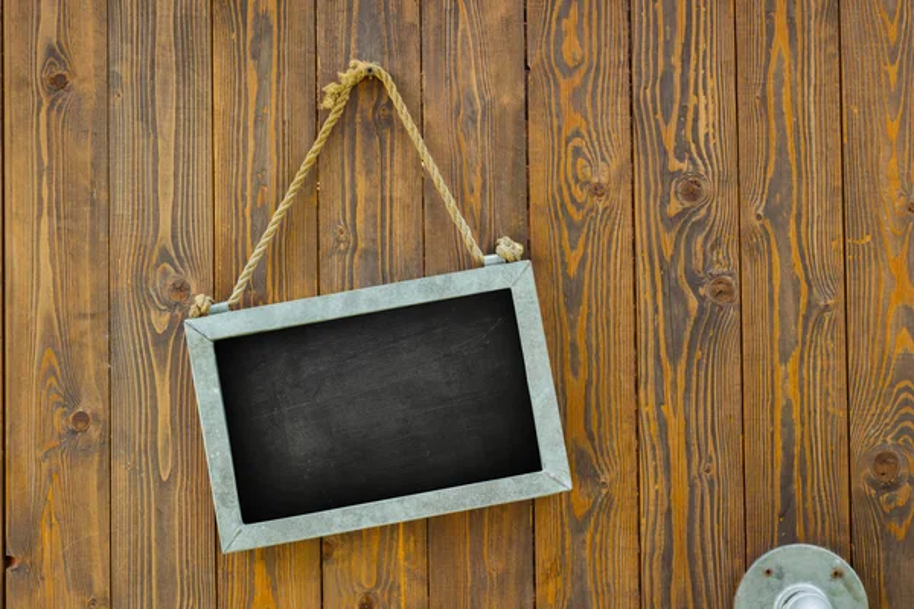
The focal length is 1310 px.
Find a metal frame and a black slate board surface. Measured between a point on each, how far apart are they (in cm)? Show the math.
Metal frame: pixel (361, 306), depth ≈ 124.5 cm
Black slate board surface: pixel (377, 405), depth ≈ 125.5 cm
Offset in the image plane ≈ 9.6 cm
Depth offset = 125.5 - 124.5 = 1.0 cm
Straight-line distance = sqrt(offset in the image plane^2 + depth offset^2) = sqrt(9.6^2 + 1.0^2) = 9.7 cm
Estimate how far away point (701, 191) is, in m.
1.296
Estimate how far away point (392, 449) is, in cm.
125.3
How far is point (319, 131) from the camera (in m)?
1.297
